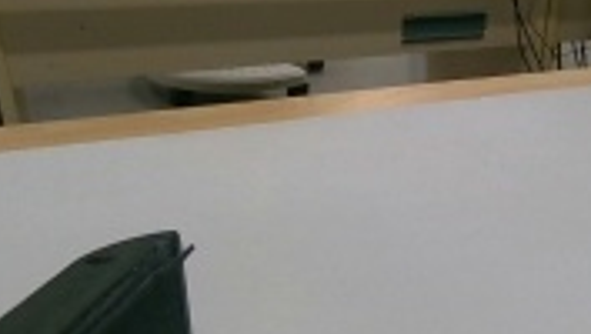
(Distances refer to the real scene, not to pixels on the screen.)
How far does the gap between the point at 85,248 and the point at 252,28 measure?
124.8 centimetres

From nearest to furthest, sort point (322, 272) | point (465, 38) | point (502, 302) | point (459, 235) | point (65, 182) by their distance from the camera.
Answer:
point (502, 302), point (322, 272), point (459, 235), point (65, 182), point (465, 38)

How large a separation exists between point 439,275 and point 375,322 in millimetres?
42

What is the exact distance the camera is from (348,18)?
158.4 centimetres

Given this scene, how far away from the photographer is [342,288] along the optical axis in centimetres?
29.7

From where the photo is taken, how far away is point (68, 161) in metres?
0.42

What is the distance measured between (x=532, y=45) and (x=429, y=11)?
298 mm

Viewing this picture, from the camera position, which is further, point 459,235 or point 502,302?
point 459,235

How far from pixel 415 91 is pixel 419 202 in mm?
235

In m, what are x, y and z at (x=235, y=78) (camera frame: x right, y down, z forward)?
(-0.158, -0.251, 2.177)

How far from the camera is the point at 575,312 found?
0.27 meters

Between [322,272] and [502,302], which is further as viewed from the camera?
[322,272]

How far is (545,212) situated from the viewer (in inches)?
13.77

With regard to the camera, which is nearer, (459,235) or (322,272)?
(322,272)

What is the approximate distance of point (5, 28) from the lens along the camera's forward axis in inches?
56.34

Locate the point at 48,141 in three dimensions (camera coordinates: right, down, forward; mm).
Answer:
(-152, -15, 500)

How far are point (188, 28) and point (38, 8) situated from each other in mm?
260

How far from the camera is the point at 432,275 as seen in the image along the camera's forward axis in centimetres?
30.2

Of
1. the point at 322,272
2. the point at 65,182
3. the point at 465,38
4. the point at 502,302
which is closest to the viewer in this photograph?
the point at 502,302

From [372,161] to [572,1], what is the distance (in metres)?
1.50

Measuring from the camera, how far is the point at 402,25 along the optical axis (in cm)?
162.5

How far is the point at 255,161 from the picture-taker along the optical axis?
1.360ft

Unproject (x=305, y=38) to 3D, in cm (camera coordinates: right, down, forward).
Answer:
(2.9, -27.0, 158.1)
